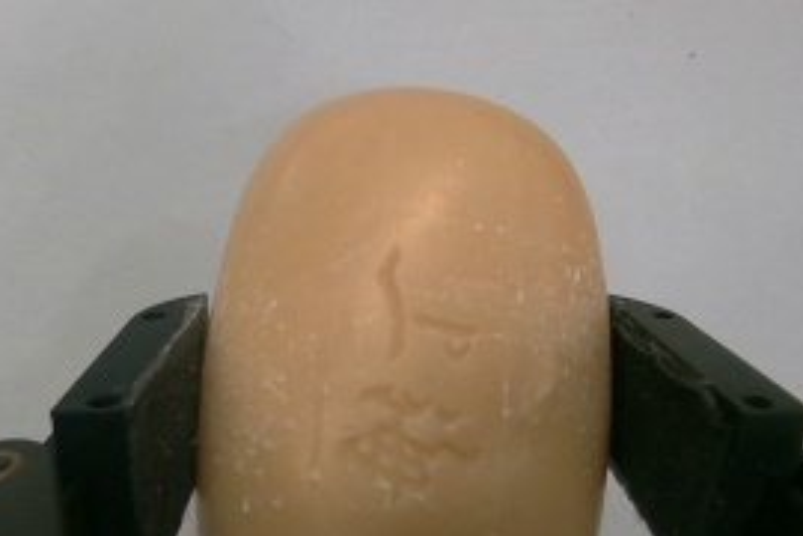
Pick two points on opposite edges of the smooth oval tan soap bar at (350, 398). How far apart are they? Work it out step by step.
True span: about 5.6 cm
Edge pixels: (202, 392), (606, 411)
Apparent span = sqrt((606 - 202)^2 + (411 - 392)^2) = 404 px
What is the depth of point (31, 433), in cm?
14.3
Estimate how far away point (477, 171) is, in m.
0.084
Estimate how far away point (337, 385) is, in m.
0.077
